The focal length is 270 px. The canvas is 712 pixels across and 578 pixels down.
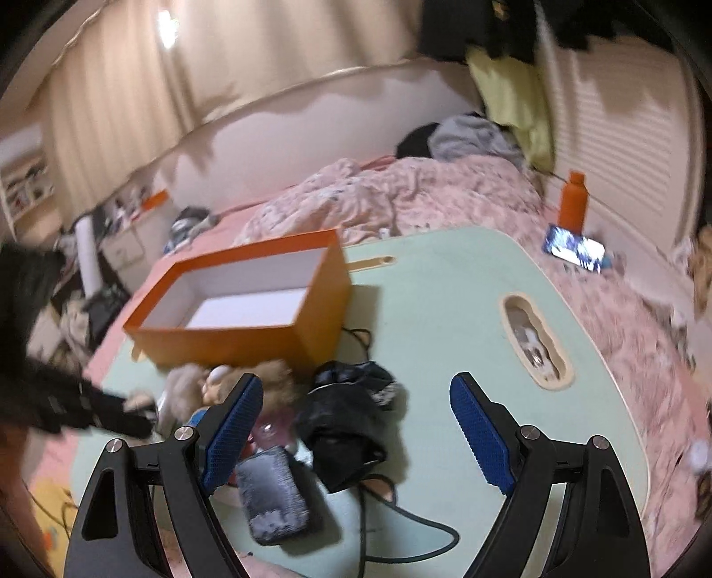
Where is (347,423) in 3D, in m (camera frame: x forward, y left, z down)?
(0.137, 0.004, 0.065)

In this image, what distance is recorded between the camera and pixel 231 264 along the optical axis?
0.315 metres

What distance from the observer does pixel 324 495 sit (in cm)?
14.0

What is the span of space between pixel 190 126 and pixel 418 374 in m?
1.593

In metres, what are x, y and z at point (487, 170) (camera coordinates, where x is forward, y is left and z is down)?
(0.819, -0.472, -0.473)

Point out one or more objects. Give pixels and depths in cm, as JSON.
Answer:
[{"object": "black pouch", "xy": [351, 427], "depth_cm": 13.6}, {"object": "phone", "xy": [574, 252], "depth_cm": 47.6}, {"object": "grey case", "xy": [271, 498], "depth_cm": 11.7}, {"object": "pale green table", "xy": [445, 285], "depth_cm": 26.4}]

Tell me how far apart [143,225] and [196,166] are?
1.520ft

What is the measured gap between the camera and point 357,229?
2.157 ft

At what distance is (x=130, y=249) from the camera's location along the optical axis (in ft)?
3.720

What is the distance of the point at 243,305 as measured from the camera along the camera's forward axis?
1.038 ft

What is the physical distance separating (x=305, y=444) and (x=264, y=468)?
3.1 centimetres

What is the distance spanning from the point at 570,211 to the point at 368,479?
27.09 inches

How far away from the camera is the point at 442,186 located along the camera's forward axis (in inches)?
32.25

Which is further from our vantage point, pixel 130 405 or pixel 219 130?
pixel 219 130

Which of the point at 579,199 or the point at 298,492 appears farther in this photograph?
the point at 579,199

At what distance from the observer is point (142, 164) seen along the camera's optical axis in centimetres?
111.9

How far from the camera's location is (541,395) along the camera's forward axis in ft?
0.497
